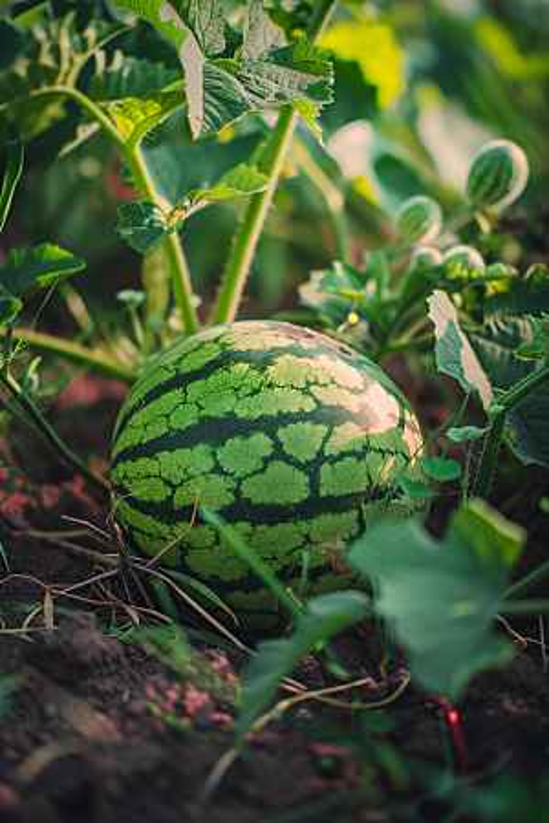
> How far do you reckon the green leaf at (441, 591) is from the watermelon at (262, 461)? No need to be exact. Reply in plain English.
0.22 metres or so.
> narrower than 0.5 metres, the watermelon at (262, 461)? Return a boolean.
True
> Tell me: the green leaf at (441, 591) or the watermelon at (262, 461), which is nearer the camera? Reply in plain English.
The green leaf, it seems.
